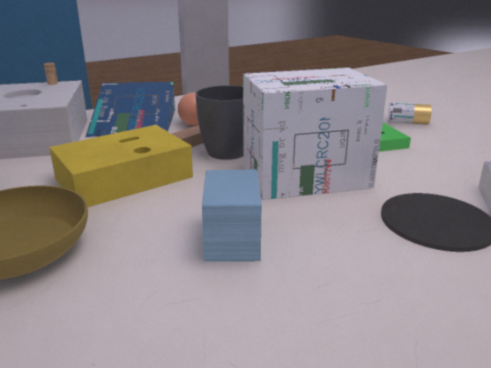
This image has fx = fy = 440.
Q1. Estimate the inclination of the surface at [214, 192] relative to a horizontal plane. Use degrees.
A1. 0°

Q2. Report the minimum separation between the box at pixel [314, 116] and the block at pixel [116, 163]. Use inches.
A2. 2.1 in

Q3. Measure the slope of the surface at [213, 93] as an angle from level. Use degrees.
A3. 89°

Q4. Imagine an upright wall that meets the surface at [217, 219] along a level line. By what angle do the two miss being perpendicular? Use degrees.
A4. 90°

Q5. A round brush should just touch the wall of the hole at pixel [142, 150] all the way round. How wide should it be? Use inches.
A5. 0.6 in

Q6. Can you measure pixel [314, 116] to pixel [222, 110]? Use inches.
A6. 4.3 in

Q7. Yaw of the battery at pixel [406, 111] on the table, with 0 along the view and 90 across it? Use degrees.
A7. 77°

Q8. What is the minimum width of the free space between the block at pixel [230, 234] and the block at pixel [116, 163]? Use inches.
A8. 3.1 in

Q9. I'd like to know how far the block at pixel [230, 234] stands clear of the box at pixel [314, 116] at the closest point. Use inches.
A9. 1.3 in

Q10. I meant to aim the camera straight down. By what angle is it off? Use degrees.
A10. 64°

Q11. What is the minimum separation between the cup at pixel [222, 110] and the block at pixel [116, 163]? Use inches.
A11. 1.3 in

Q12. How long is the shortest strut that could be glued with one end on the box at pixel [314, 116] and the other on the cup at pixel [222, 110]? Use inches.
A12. 0.6 in

